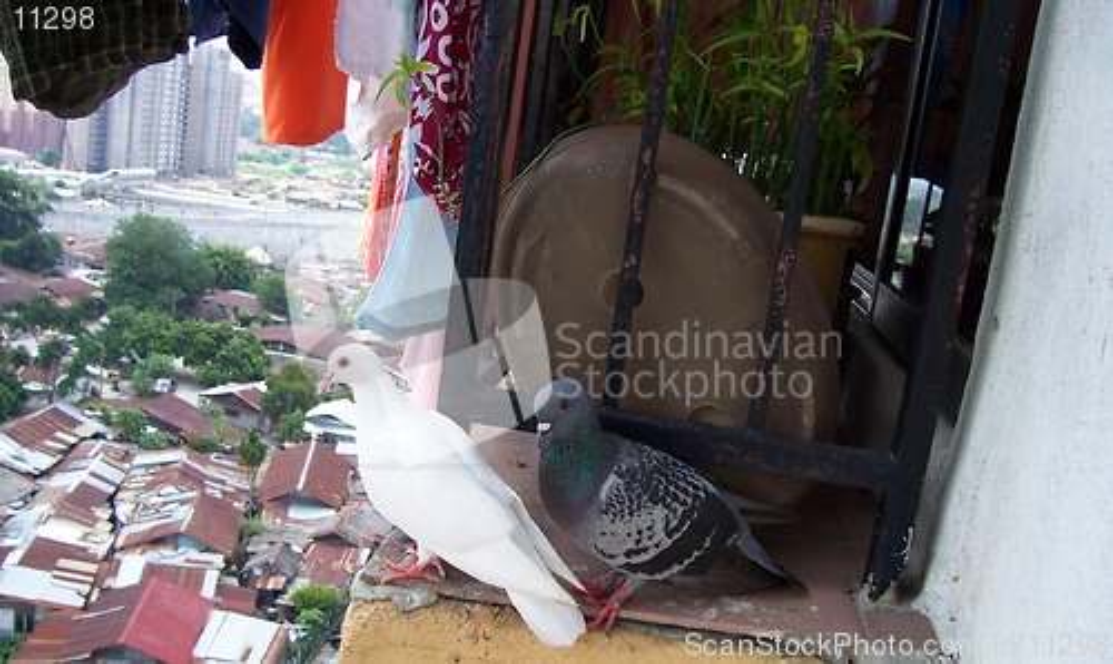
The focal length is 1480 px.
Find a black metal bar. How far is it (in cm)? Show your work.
Location: (755, 451)
Edges: (599, 417), (891, 475)
Span in the image = √((891 - 599)² + (475 - 417)²) = 298 px
Actual span ≈ 29.7 cm
Distance from the camera = focal length · actual span / span in the image = 1480 · 29.7 / 298 = 147.5 cm
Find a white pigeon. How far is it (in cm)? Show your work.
Location: (452, 500)
Edges: (330, 355), (575, 640)
Span in the image = √((575 - 330)² + (640 - 355)²) = 376 px
Actual span ≈ 35.1 cm
Distance from the camera = focal length · actual span / span in the image = 1480 · 35.1 / 376 = 138.2 cm
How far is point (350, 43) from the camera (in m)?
2.055
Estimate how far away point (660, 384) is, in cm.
155.7
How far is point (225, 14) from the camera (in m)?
2.058
